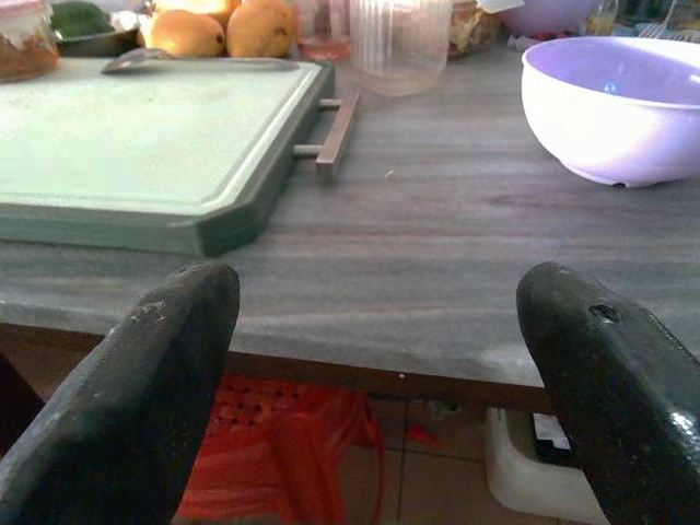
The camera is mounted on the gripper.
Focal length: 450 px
Prompt: Not the pixel distance, the real one: how far is the spot at pixel (261, 283) from the spot at pixel (651, 364) in mm? No need to be exact.
Response: 169 millimetres

Prompt: Please verify whether the lens is less than 90 millimetres from the spot at pixel (261, 283).
Response: no

Prompt: Depth estimate for the spot at pixel (224, 421), please. I need it in mm. No need to be exact.
Response: 437 millimetres

Prompt: Depth reading at the spot at pixel (73, 184) in mm? No need to be exact.
Response: 242 millimetres

Prompt: Not the pixel distance, the real one: how far is the spot at pixel (608, 78) from the spot at pixel (73, 184) in mm? No need to be exact.
Response: 344 millimetres

Prompt: Which of the two, the spot at pixel (500, 396) or the spot at pixel (651, 364), is further from the camera?
Response: the spot at pixel (500, 396)

